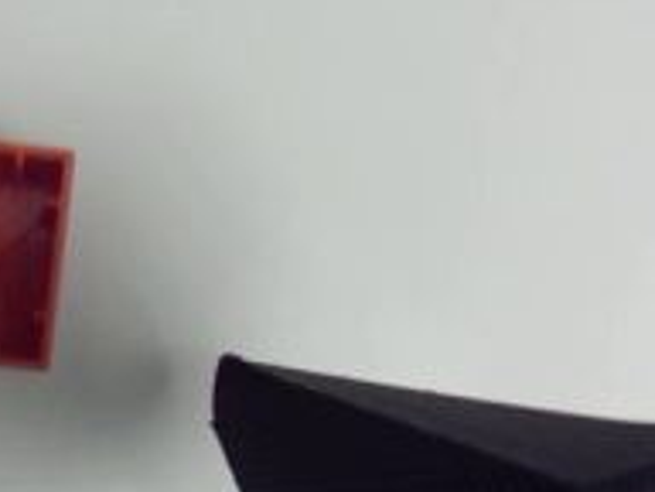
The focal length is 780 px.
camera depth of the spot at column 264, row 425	9.7 centimetres
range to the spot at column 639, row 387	17.4 centimetres
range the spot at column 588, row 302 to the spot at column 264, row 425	9.8 centimetres
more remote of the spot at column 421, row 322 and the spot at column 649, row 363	The spot at column 649, row 363
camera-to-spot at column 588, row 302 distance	16.8 centimetres
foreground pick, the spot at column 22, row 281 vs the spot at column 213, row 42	The spot at column 22, row 281
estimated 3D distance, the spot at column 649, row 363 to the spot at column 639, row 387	0.6 centimetres
